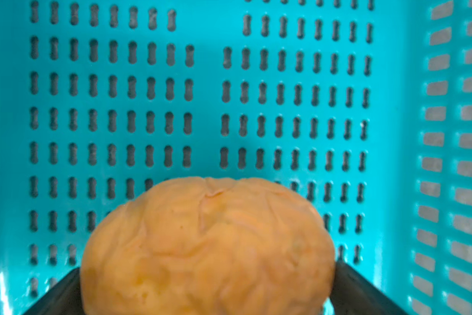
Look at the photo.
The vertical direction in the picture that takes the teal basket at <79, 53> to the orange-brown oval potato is down.
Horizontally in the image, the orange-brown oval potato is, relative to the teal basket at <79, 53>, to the right.
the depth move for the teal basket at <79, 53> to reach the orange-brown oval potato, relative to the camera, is closer
